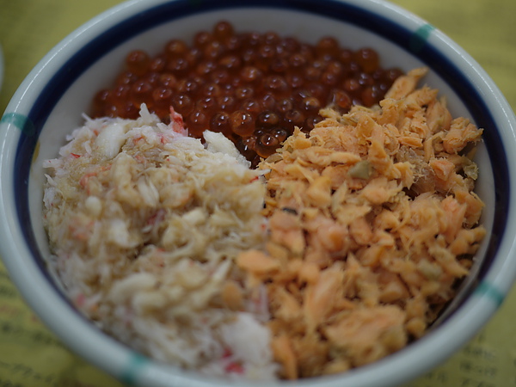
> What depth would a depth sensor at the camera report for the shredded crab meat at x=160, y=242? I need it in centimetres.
17.8cm
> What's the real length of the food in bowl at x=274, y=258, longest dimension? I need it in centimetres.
10.8cm
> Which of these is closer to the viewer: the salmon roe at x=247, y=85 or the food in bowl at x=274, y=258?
the food in bowl
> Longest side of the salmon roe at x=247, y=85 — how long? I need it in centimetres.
9.9cm
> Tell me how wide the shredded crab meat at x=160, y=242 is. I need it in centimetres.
5.7cm
